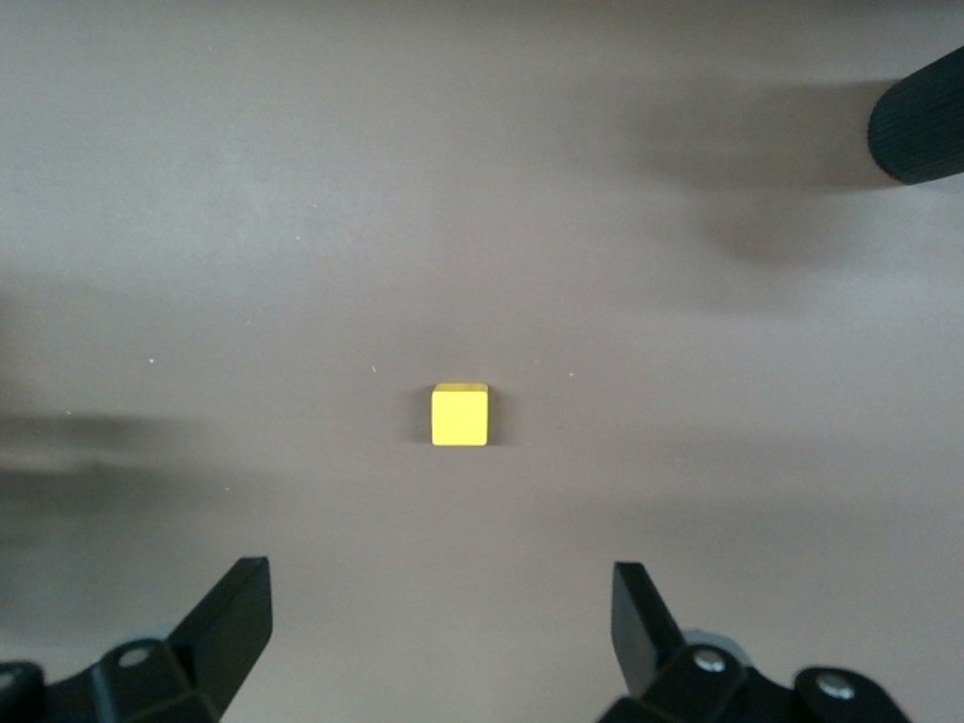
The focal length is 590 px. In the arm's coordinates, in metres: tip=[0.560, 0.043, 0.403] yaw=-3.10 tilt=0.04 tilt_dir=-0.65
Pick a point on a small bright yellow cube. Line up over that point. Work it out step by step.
Small bright yellow cube: at (460, 405)
Where the gripper would land: (482, 394)
Error right in the image ≈ -0.020 m
Error up in the image ≈ -0.010 m
Image right, in the arm's axes = (cos(yaw), sin(yaw)) = (cos(-3.10), sin(-3.10)) = (-0.999, -0.042)
Image up, in the arm's axes = (-sin(yaw), cos(yaw)) = (0.042, -0.999)
Move = error right × image right + error up × image up = -0.020 × (-0.999, -0.042) + (-0.010) × (0.042, -0.999) = (0.020, 0.011) m
New position = tip + move = (0.560, 0.043) + (0.020, 0.011) = (0.580, 0.054) m
Length of the move = √(0.020² + 0.011²) = 0.023 m
Lined up before the move (within 0.02 m)? 0.023 ≥ 0.02, so no
